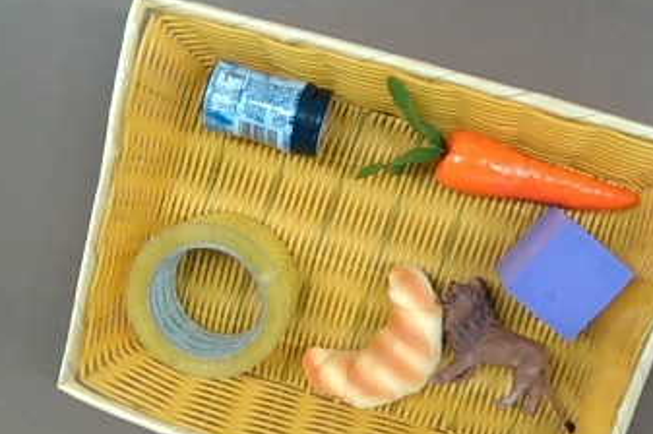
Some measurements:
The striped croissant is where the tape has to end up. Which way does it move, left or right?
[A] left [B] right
B
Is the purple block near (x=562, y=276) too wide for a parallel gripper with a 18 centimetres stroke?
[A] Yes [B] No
B
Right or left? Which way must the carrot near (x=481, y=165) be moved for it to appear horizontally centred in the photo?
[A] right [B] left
B
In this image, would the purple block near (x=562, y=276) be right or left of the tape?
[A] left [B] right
B
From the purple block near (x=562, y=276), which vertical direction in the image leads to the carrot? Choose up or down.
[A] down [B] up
B
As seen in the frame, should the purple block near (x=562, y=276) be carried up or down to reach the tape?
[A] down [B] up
A
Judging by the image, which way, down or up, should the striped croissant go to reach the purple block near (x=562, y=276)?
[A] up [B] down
A
